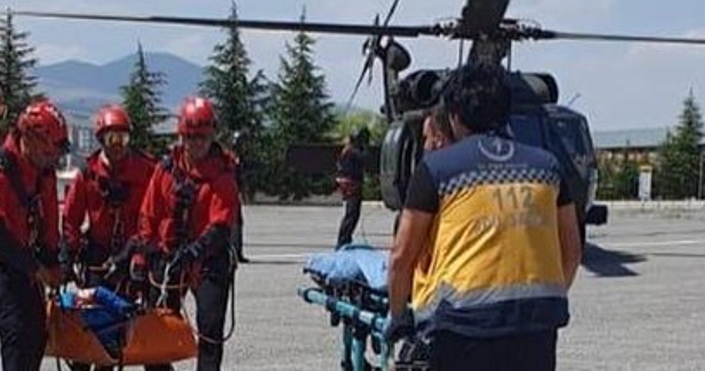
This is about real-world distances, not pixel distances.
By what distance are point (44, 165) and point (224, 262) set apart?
4.05 ft

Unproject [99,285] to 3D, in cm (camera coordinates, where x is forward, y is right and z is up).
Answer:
(994, -161, -64)

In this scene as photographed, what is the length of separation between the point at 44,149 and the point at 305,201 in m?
48.5

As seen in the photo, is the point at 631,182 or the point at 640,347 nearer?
the point at 640,347

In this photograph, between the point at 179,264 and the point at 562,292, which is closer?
the point at 562,292

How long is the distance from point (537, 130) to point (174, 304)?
416 inches

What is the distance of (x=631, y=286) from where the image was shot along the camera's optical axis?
20.1 m

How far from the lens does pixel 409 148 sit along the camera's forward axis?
11.7 meters

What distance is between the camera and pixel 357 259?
289 inches

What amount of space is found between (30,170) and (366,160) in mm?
16717

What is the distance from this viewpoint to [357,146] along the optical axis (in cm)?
2493

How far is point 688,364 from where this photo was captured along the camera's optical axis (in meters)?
12.8

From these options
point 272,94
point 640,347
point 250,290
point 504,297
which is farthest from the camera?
point 272,94

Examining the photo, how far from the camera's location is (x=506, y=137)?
6.32 meters

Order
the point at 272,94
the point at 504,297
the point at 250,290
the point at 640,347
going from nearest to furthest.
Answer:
the point at 504,297 → the point at 640,347 → the point at 250,290 → the point at 272,94

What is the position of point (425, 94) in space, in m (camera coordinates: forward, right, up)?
(10.35, 0.48, 0.60)

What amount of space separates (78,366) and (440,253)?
14.8 feet

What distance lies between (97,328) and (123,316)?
0.17m

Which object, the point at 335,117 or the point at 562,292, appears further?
the point at 335,117

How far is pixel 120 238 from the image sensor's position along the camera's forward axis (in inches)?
393

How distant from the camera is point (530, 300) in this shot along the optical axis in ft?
19.8

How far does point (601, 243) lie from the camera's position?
2907cm

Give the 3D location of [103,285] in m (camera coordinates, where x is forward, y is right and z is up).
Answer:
(9.92, -1.59, -0.63)
